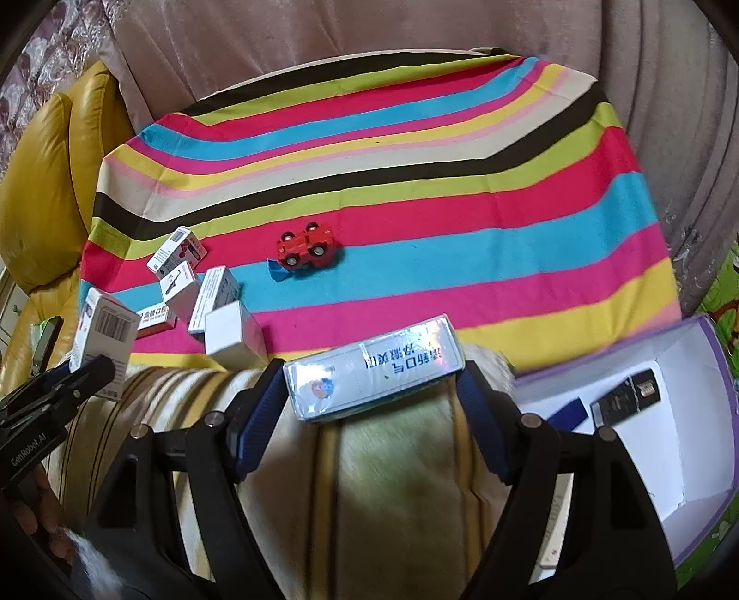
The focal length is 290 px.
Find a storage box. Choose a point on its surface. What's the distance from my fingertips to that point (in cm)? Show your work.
Where the fingertips would meet: at (375, 366), depth ≈ 12.9 cm
Storage box: at (352, 378), depth ≈ 10.1 cm
Ahead = object depth − fingertip depth = 10.1 − 12.9 = -2.8 cm
Right of the fingertips ≈ -0.9 cm
Down from the fingertips ≈ -0.3 cm
Straight-line distance = √(ahead² + right² + down²) = √((-2.8)² + (-0.9)² + (-0.3)²) = 3.0 cm
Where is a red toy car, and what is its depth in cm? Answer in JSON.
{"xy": [314, 246], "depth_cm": 23.9}
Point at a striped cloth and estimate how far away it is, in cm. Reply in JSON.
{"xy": [481, 190], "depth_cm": 30.9}
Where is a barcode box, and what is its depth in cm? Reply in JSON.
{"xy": [180, 246], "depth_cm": 27.2}
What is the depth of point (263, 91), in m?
0.488
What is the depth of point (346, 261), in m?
0.267
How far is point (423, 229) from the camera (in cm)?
28.0
